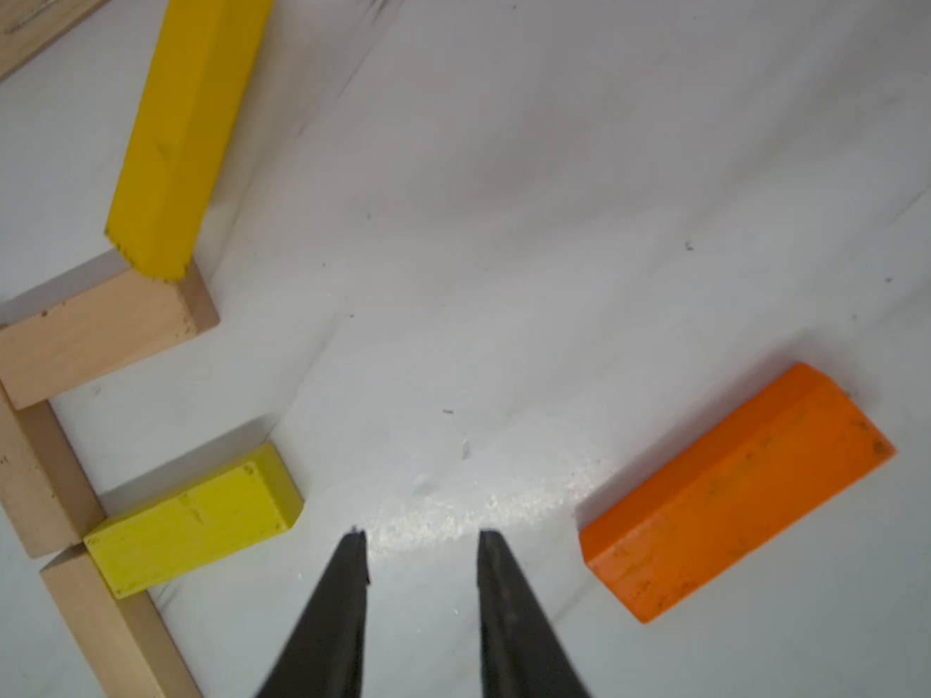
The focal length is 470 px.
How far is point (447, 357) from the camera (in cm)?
16.5
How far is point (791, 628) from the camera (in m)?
0.16
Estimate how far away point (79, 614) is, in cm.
19.6
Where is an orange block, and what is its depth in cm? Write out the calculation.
Location: (796, 443)
Edges: (608, 587), (852, 403)
Span in pixels = √((852 − 608)² + (587 − 403)²) = 306 px
Real span ≈ 8.8 cm
Depth = focal length × real span ÷ span in pixels = 470 × 8.8 ÷ 306 = 13.5 cm
